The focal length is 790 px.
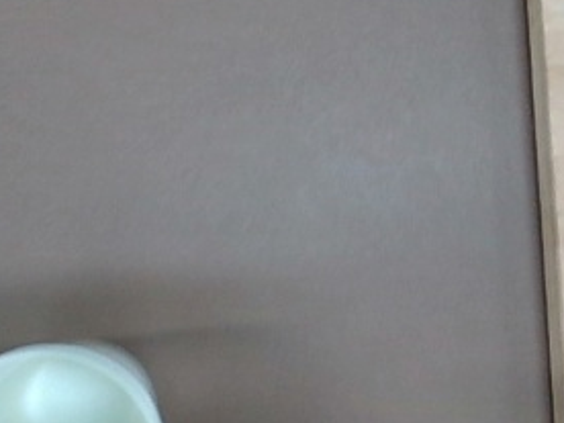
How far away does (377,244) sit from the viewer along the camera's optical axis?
0.340 meters

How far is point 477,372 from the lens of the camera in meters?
0.342

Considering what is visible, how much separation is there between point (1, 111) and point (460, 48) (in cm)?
19.8

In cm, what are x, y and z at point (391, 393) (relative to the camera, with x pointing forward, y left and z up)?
(33.9, -4.7, -7.8)

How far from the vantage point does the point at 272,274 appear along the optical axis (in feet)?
1.104

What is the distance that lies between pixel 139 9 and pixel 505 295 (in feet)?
0.653

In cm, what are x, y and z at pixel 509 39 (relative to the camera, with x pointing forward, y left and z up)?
(34.7, -9.9, 7.4)

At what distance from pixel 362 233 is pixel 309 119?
54 mm

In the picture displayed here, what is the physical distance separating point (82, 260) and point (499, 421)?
0.192 meters

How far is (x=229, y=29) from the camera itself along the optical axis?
338 millimetres

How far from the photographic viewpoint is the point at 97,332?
0.330 meters

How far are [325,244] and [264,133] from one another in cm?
5.4

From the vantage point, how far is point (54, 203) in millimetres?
330

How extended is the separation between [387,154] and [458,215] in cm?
4.1

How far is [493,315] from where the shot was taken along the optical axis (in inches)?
13.53

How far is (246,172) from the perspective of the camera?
1.105 feet

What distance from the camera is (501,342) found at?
1.128ft

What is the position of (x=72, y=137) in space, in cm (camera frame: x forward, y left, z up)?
(33.1, 8.8, 3.1)
